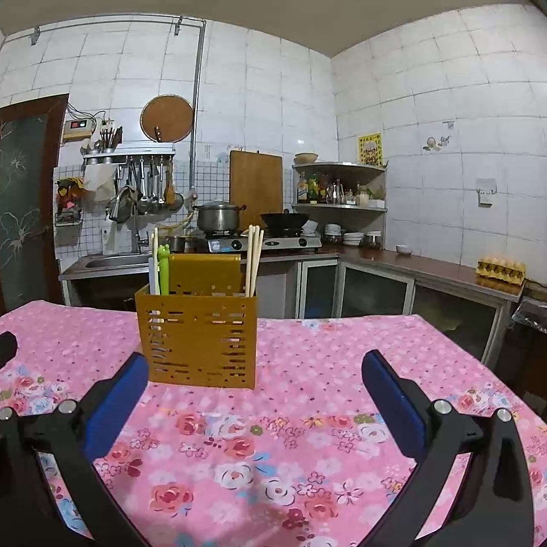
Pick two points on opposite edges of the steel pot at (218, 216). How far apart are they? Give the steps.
Real size ≈ 24.5 cm
Opposite edges: (197, 221), (240, 213)
Size in pixels = √((240 - 197)² + (221 - 213)²) = 44 px
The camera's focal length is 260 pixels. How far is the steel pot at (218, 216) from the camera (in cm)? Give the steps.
Depth = focal length × real size / size in pixels = 260 × 24.5 / 44 = 144.8 cm
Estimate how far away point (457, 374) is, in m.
0.303
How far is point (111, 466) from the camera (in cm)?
17.3
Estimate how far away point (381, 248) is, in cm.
182.5
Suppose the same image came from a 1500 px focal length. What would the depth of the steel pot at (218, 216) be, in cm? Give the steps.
Depth = focal length × real size / size in pixels = 1500 × 24.5 / 44 = 835.2 cm
